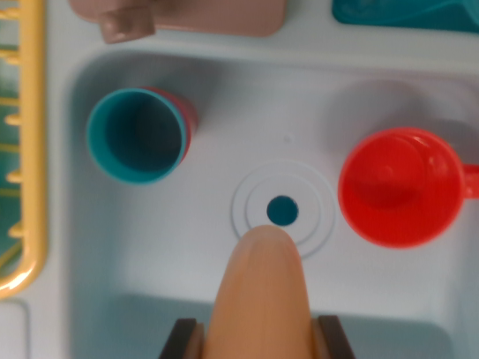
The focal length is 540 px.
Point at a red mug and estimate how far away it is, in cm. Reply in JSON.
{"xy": [405, 182], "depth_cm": 29.0}
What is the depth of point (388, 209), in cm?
29.3
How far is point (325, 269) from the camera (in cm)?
30.9
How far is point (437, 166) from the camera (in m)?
0.273
